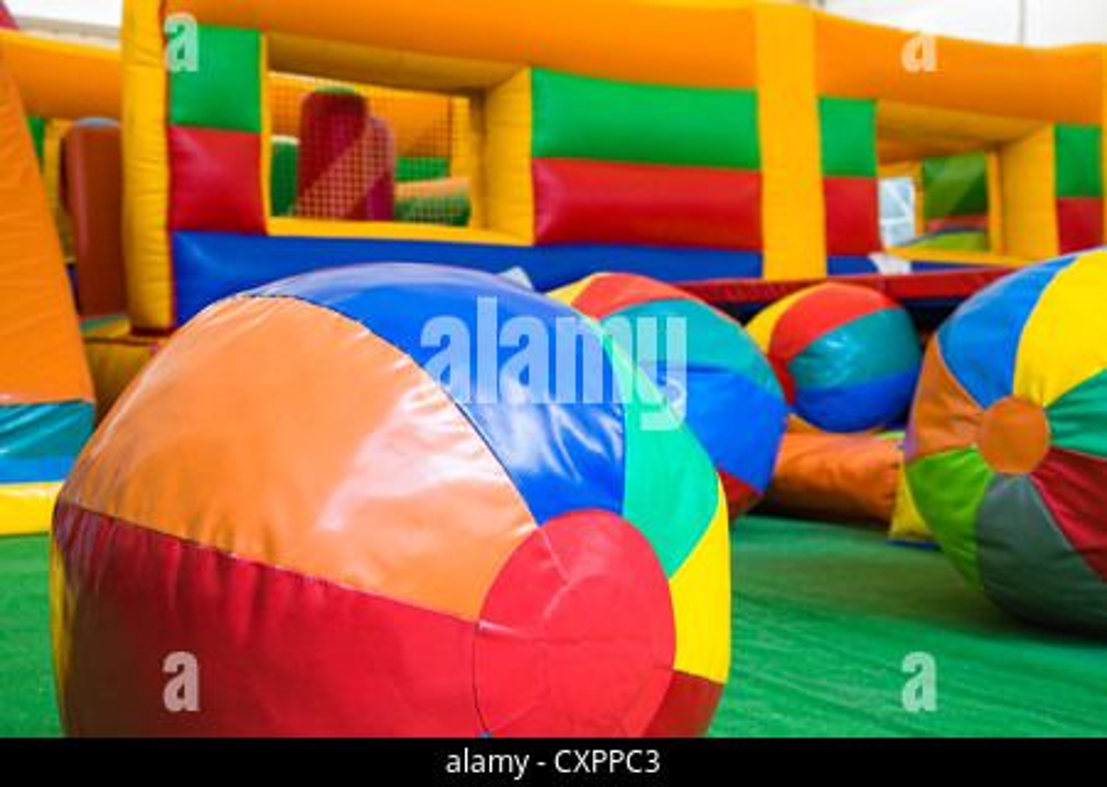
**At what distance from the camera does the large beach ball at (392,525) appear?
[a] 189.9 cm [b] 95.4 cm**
[a] 189.9 cm

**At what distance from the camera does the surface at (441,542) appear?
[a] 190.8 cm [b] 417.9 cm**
[a] 190.8 cm

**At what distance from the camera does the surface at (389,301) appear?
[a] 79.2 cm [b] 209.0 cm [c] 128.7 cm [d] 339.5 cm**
[b] 209.0 cm

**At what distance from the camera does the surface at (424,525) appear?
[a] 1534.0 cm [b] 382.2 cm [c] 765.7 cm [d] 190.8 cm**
[d] 190.8 cm

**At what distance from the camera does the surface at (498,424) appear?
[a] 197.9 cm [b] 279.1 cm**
[a] 197.9 cm

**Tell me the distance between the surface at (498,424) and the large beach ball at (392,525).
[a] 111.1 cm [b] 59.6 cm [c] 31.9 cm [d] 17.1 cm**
[d] 17.1 cm

